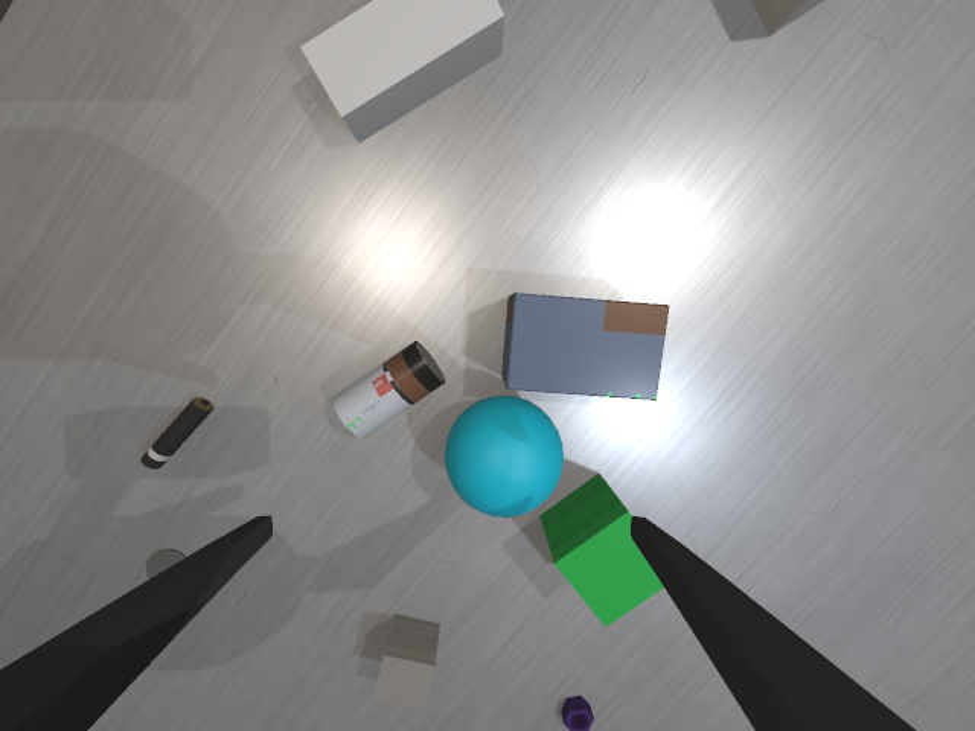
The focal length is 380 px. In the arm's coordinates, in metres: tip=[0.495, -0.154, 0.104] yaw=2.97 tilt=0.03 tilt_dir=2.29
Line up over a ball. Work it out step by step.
Ball: at (503, 456)
Going straight down, the gripper lands at: (459, 461)
Offset right in the picture ~ 0.018 m
Offset up in the picture ~ 0.005 m
Picture right, in the arm's axes = (cos(yaw), sin(yaw)) = (cos(2.97), sin(2.97)) = (-0.985, 0.171)
Picture up, in the arm's axes = (-sin(yaw), cos(yaw)) = (-0.171, -0.985)
Move = offset right * picture right + offset up * picture up = 0.018 * (-0.985, 0.171) + 0.005 * (-0.171, -0.985) = (-0.019, -0.002) m
Target = tip + move = (0.495, -0.154) + (-0.019, -0.002) = (0.476, -0.156) m
Length of the move = sqrt((-0.019)**2 + (-0.002)**2) = 0.019 m
Lined up already (within 0.02 m)? 0.019 < 0.02, so yes
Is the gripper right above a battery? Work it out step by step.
Battery: at (389, 390)
Going straight down, the gripper lands at: (459, 461)
Offset right in the picture ~ -0.034 m
Offset up in the picture ~ 0.027 m
Picture right, in the arm's axes = (cos(yaw), sin(yaw)) = (cos(2.97), sin(2.97)) = (-0.985, 0.171)
Picture up, in the arm's axes = (-sin(yaw), cos(yaw)) = (-0.171, -0.985)
Move = offset right * picture right + offset up * picture up = -0.034 * (-0.985, 0.171) + 0.027 * (-0.171, -0.985) = (0.029, -0.032) m
Target = tip + move = (0.495, -0.154) + (0.029, -0.032) = (0.524, -0.186) m
Length of the move = sqrt(0.029**2 + (-0.032)**2) = 0.043 m
Lined up (within 0.02 m)? 0.043 >= 0.02, so no
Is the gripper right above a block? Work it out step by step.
Block: at (402, 55)
Going straight down, the gripper lands at: (459, 461)
Offset right in the picture ~ -0.024 m
Offset up in the picture ~ 0.172 m
Picture right, in the arm's axes = (cos(yaw), sin(yaw)) = (cos(2.97), sin(2.97)) = (-0.985, 0.171)
Picture up, in the arm's axes = (-sin(yaw), cos(yaw)) = (-0.171, -0.985)
Move = offset right * picture right + offset up * picture up = -0.024 * (-0.985, 0.171) + 0.172 * (-0.171, -0.985) = (-0.006, -0.174) m
Target = tip + move = (0.495, -0.154) + (-0.006, -0.174) = (0.489, -0.328) m
Length of the move = sqrt((-0.006)**2 + (-0.174)**2) = 0.174 m
Lined up (within 0.02 m)? 0.174 >= 0.02, so no
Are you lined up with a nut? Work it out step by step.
Nut: at (576, 715)
Going straight down, the gripper lands at: (459, 461)
Offset right in the picture ~ 0.070 m
Offset up in the picture ~ -0.185 m
Picture right, in the arm's axes = (cos(yaw), sin(yaw)) = (cos(2.97), sin(2.97)) = (-0.985, 0.171)
Picture up, in the arm's axes = (-sin(yaw), cos(yaw)) = (-0.171, -0.985)
Move = offset right * picture right + offset up * picture up = 0.070 * (-0.985, 0.171) + (-0.185) * (-0.171, -0.985) = (-0.037, 0.194) m
Target = tip + move = (0.495, -0.154) + (-0.037, 0.194) = (0.458, 0.040) m
Length of the move = sqrt((-0.037)**2 + 0.194**2) = 0.197 m
Lined up (within 0.02 m)? 0.197 >= 0.02, so no
